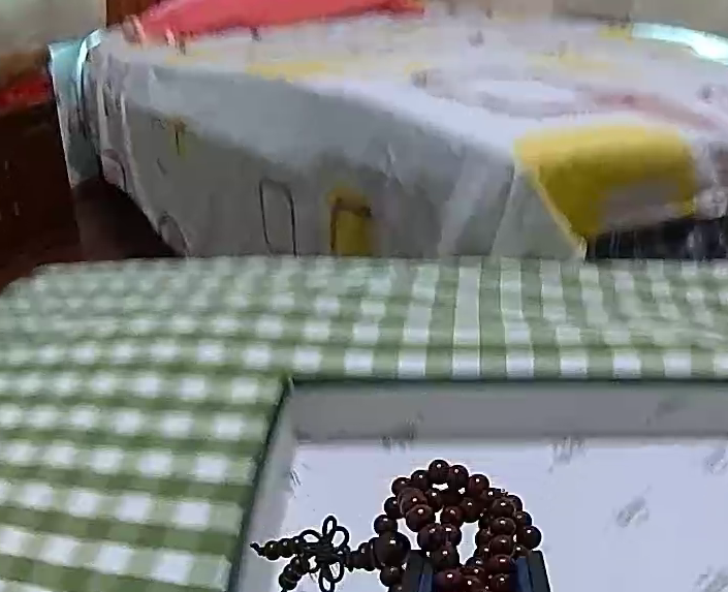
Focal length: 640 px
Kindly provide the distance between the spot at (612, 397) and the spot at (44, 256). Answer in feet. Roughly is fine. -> roughly 6 ft
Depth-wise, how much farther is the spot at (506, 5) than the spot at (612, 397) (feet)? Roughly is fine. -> roughly 7 ft
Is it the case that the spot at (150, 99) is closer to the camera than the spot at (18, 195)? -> yes
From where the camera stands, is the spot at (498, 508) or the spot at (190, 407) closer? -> the spot at (498, 508)
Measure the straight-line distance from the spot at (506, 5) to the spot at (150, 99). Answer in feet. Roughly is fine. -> roughly 5 ft
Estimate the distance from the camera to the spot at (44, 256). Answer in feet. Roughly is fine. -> roughly 6 ft
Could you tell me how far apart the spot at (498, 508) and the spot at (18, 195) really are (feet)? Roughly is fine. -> roughly 7 ft
